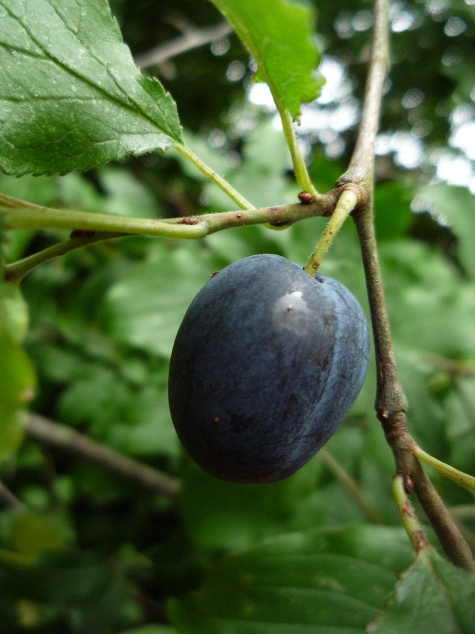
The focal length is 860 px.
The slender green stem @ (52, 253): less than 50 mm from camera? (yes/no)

No

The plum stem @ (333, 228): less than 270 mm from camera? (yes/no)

Yes

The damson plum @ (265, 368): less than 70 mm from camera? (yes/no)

No

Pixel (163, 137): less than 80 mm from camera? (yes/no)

No

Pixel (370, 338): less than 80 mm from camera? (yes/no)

No

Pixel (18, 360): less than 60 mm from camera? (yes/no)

No

